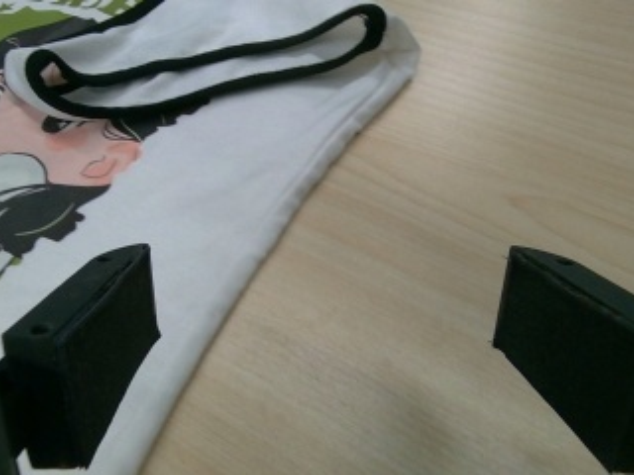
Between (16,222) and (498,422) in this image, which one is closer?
(498,422)

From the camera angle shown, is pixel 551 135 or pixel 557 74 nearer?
pixel 551 135

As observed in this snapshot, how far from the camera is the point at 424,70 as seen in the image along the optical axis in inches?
8.81

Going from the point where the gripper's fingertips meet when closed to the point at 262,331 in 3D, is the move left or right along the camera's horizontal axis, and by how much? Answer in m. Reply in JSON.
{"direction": "left", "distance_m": 0.019}

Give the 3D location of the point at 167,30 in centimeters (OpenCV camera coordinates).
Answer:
(-8.3, -11.5, 23.2)

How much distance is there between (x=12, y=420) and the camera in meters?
0.059

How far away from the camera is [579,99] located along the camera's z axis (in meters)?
0.214

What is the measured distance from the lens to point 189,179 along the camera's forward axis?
17.5cm

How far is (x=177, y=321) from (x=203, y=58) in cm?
14.3

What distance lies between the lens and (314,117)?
0.635 ft

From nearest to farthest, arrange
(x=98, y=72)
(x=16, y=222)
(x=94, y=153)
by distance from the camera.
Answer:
(x=16, y=222) < (x=94, y=153) < (x=98, y=72)

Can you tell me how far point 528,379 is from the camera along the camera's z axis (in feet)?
0.284

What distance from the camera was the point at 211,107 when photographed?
0.201 metres

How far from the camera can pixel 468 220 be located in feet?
0.568

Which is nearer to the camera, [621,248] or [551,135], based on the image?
[621,248]

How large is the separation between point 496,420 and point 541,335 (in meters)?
0.064

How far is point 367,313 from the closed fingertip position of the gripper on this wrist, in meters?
0.046

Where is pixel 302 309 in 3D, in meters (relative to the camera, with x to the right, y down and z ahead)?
(-0.005, 0.025, 0.150)

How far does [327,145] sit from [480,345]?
0.098 metres

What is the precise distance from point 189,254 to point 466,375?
10.3 centimetres

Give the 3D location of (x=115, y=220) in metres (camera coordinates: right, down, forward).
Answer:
(-0.079, -0.007, 0.164)

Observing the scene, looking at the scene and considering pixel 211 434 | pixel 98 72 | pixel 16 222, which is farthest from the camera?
pixel 98 72

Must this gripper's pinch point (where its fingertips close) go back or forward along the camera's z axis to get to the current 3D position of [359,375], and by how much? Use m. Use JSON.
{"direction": "forward", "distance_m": 0.026}

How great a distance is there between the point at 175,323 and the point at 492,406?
4.08 inches

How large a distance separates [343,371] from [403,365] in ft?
0.063

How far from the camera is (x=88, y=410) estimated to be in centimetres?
6.4

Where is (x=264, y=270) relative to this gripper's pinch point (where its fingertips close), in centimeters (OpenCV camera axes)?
(-2.0, 0.5, 4.5)
